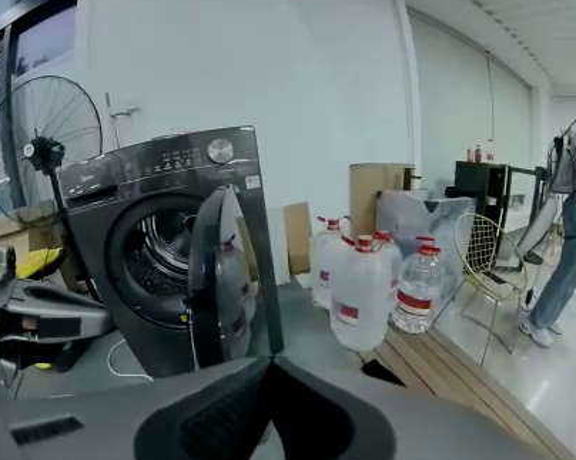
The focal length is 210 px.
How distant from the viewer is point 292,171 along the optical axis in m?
1.420

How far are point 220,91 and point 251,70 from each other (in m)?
0.240

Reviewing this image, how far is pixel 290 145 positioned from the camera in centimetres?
137.0

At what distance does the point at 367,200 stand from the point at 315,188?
433 mm

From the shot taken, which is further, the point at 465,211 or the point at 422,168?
the point at 422,168

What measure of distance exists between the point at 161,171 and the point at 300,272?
1216 mm

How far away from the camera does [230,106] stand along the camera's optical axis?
119.7 centimetres

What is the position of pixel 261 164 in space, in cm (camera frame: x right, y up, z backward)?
(-16.4, 42.0, -134.5)

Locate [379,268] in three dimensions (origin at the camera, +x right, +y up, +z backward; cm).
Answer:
(37.5, -15.1, -83.5)

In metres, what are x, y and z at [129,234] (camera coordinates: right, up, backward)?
(-0.472, -0.005, -0.547)

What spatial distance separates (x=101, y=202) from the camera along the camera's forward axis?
482 mm

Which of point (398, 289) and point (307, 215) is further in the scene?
point (307, 215)

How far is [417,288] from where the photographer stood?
1035 mm

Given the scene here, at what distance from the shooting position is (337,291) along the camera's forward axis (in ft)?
3.033

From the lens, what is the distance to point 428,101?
1.735m

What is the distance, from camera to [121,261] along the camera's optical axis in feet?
1.852

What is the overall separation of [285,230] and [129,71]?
1430 mm

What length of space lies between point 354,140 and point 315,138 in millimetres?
302

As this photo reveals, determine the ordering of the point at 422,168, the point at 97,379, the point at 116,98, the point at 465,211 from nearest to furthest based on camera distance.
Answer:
the point at 97,379, the point at 116,98, the point at 465,211, the point at 422,168

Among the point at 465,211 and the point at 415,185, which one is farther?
the point at 415,185

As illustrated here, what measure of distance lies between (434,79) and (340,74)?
1210 millimetres

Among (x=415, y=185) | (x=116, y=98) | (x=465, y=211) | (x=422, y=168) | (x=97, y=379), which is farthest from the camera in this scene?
(x=422, y=168)

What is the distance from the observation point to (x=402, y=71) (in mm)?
1461
